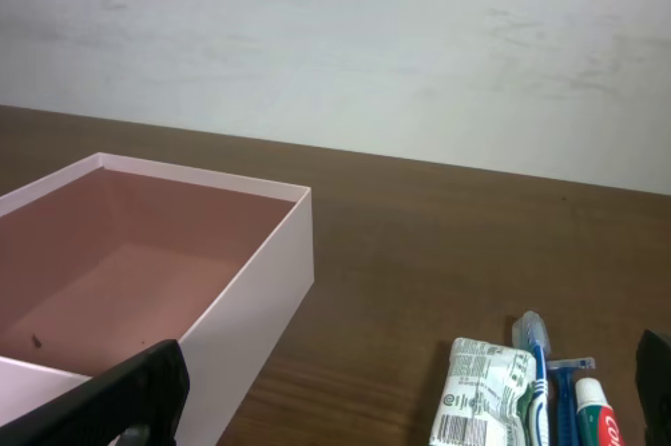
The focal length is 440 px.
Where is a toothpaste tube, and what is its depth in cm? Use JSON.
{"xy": [595, 417], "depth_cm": 25.6}
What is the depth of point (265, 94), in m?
0.629
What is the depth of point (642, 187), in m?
0.595
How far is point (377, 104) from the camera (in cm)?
60.7
